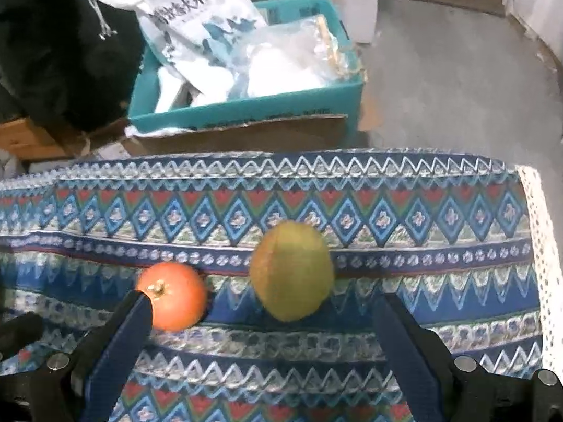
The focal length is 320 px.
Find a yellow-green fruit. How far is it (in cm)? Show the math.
Position in the image: (292, 273)
Edge pixels: (266, 233), (318, 306)
Apparent span = √((318 − 266)² + (306 − 233)²) = 90 px
Real span ≈ 7.4 cm
Depth = focal length × real span / apparent span = 320 × 7.4 / 90 = 26.3 cm
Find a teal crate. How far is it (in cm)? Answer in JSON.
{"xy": [339, 99], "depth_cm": 42.9}
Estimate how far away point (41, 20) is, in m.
0.396
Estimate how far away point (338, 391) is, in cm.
24.5
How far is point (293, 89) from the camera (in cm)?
44.1
